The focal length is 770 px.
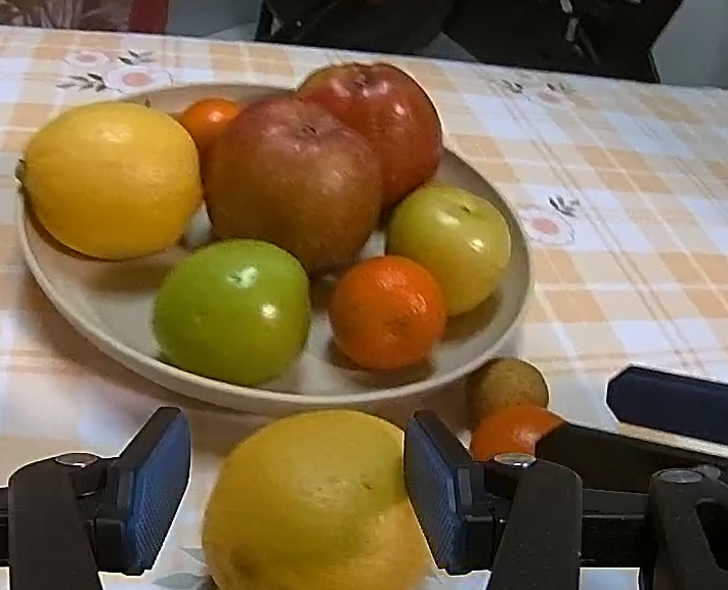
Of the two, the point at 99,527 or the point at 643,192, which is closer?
the point at 99,527

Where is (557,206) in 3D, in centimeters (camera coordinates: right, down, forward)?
(10.0, -4.5, 38.4)

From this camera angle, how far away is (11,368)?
0.229 m

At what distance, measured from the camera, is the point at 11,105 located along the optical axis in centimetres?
34.8

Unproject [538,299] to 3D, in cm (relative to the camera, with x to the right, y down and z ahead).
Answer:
(7.4, 0.2, 32.0)

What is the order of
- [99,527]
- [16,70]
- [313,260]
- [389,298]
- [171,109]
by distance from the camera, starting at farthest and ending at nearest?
[16,70] → [171,109] → [313,260] → [389,298] → [99,527]

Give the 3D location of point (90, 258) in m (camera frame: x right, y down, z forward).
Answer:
(-0.096, -0.012, 0.258)

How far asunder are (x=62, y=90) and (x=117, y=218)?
0.164 meters

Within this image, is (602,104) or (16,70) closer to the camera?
(16,70)

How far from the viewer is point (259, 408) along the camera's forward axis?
217mm

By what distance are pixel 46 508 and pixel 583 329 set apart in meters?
0.259

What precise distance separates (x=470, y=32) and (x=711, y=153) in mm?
923

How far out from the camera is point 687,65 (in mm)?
1349

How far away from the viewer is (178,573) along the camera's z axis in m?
0.192

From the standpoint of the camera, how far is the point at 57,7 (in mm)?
814

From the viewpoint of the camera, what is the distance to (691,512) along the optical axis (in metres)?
0.090

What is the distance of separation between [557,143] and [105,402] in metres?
0.313

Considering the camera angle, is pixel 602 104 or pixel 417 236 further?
pixel 602 104

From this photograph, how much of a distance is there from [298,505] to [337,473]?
1.1 centimetres

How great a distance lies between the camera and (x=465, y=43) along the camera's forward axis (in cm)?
135.9

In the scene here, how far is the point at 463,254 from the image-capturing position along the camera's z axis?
26.7 centimetres

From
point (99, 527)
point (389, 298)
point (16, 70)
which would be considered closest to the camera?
point (99, 527)

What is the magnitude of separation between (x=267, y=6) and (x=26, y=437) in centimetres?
153.5
